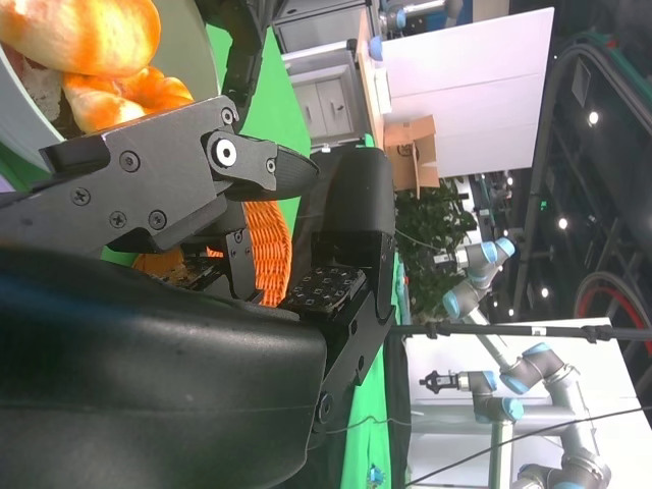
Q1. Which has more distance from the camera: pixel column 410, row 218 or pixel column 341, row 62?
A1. Pixel column 410, row 218, it's more distant.

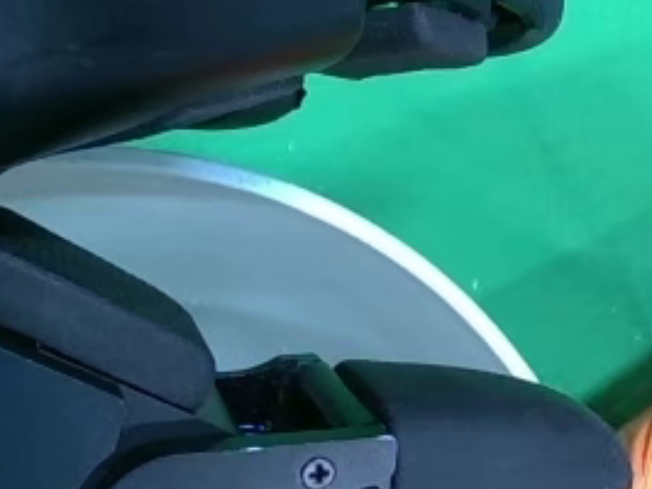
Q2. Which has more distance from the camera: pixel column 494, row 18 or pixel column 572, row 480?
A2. Pixel column 494, row 18, it's more distant.

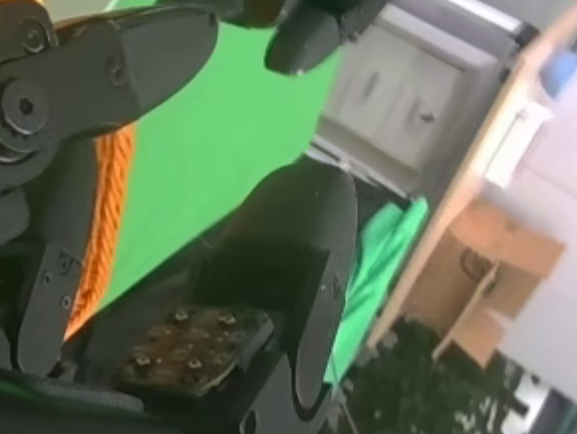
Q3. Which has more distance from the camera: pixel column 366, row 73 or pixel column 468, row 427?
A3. Pixel column 468, row 427, it's more distant.

